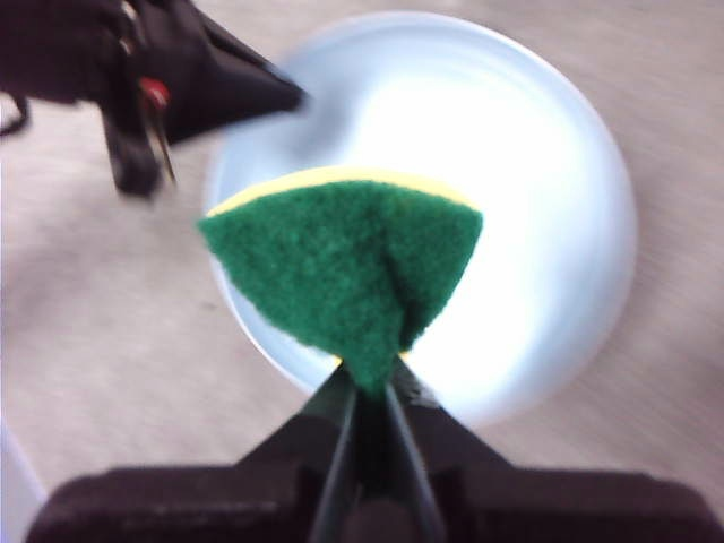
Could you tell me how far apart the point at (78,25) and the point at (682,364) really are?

0.327m

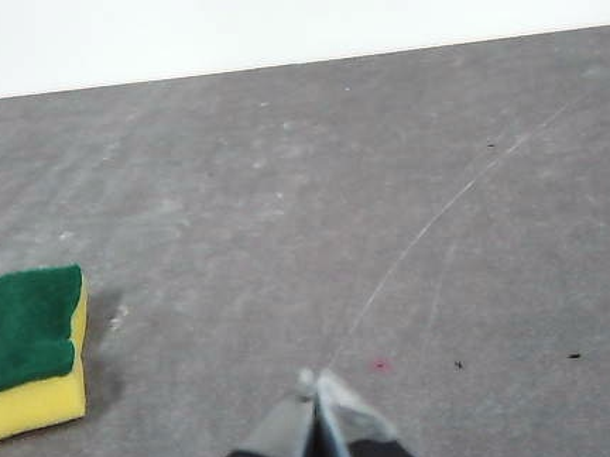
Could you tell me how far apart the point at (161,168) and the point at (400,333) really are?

0.304m

